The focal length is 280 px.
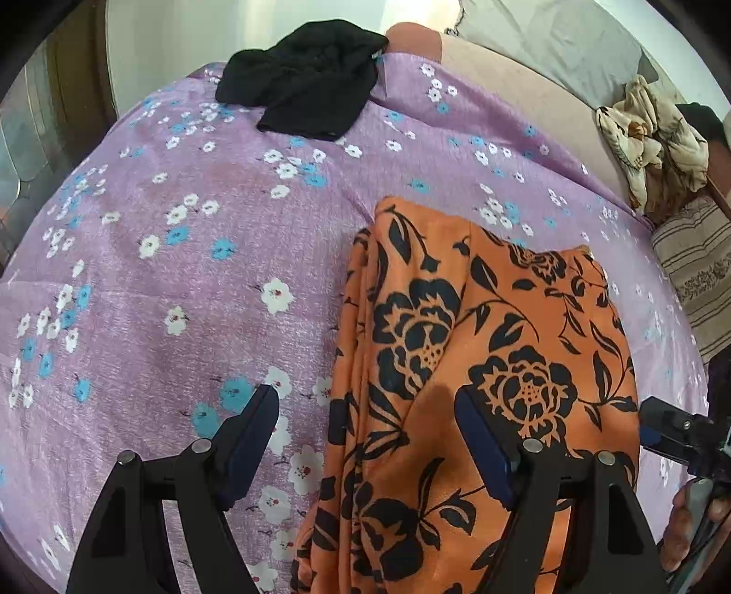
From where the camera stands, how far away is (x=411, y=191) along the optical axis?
29.0cm

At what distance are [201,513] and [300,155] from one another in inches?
12.65

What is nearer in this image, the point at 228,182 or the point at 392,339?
the point at 392,339

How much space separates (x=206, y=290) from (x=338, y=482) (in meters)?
0.149

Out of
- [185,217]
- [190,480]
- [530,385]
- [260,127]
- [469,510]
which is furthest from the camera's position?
[260,127]

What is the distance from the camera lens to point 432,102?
409 mm

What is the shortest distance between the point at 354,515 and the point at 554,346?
142 mm

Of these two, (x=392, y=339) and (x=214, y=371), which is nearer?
(x=392, y=339)

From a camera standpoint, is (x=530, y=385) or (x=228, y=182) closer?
(x=530, y=385)

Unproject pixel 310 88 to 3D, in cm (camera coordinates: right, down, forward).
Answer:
(-7.8, -29.9, 31.9)

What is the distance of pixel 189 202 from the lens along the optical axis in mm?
224

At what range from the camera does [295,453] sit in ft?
0.429

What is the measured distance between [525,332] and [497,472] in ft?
0.313

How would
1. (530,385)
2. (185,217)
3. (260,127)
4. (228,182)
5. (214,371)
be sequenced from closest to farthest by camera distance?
(530,385) → (214,371) → (185,217) → (228,182) → (260,127)

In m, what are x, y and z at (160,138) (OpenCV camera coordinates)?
(-0.298, -0.240, 0.286)

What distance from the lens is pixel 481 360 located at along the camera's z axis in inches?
5.03

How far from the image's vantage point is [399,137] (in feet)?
1.162

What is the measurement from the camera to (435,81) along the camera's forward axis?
0.384 meters

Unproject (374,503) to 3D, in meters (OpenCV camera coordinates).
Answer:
(0.004, 0.079, 0.088)

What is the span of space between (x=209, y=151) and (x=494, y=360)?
0.360 metres

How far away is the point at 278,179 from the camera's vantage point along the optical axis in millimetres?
258

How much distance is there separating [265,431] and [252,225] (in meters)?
0.177

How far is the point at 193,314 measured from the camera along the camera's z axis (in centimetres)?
16.4
